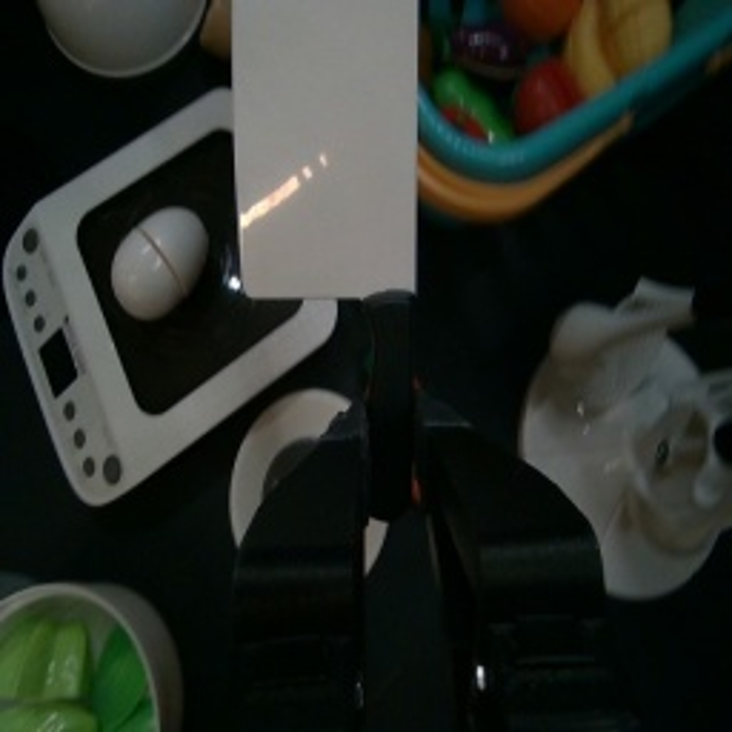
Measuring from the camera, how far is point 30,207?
1.014 feet

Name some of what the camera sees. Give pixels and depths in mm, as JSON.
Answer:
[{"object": "white scale", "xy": [98, 387], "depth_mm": 266}, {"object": "cleaver", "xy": [327, 144], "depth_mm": 111}]

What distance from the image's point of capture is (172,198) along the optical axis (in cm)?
29.7

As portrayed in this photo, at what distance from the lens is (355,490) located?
91 millimetres

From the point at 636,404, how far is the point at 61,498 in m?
0.366

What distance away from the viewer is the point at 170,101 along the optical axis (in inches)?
12.89

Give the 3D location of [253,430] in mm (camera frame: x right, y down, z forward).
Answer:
(-70, 29, 278)

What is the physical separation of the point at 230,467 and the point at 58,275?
5.50 inches

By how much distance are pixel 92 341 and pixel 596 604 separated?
0.286 metres

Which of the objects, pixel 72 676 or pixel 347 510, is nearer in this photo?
pixel 347 510

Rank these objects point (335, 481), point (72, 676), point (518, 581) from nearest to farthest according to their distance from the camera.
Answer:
point (518, 581)
point (335, 481)
point (72, 676)

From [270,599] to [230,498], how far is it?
210 millimetres

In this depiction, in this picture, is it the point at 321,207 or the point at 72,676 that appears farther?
the point at 72,676

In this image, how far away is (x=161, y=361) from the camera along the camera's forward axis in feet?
0.894

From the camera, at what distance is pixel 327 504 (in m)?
0.086

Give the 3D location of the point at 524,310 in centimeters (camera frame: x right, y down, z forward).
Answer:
(11.3, -3.0, 31.7)

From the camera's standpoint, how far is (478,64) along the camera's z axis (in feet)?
1.052

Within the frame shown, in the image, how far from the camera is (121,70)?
32.7cm
